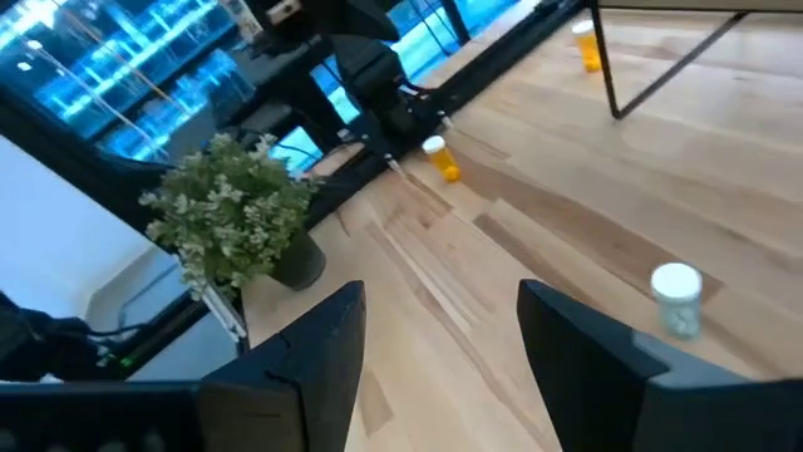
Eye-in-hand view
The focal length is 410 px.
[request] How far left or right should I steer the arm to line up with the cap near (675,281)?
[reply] 0.158 metres right.
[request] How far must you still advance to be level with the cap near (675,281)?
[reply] About 0.132 metres.
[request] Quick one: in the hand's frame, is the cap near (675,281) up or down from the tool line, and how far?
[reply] 0.068 metres down.
